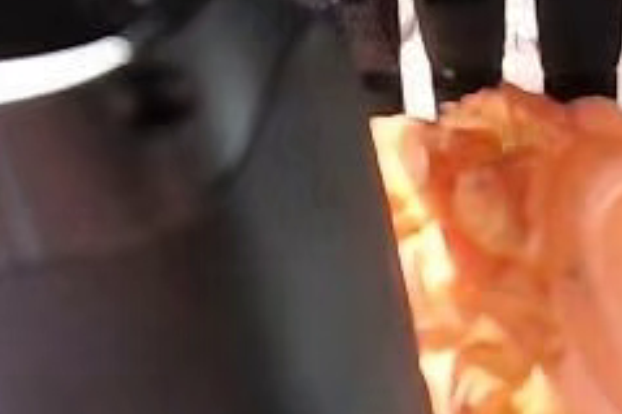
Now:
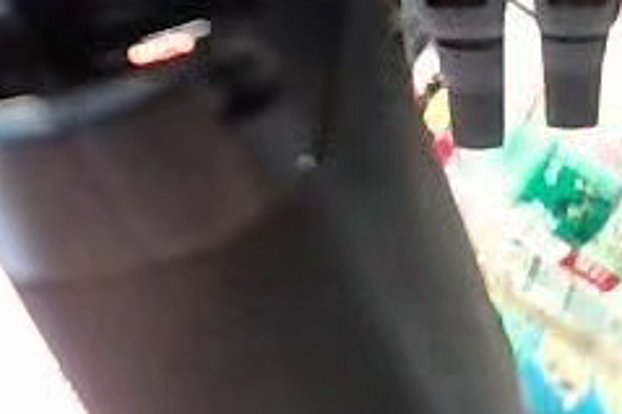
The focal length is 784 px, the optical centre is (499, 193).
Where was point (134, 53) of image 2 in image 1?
moved
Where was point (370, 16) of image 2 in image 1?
on the gripper
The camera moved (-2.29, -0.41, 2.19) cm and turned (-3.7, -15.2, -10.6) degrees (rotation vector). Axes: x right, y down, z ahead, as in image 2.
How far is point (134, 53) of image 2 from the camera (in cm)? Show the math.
In image 1: it moved, so can't triangulate
Estimated depth ≈ 5.7 cm
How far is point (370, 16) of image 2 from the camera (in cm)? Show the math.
In image 1: it moves with the camera, so can't triangulate
Estimated depth ≈ 6.7 cm
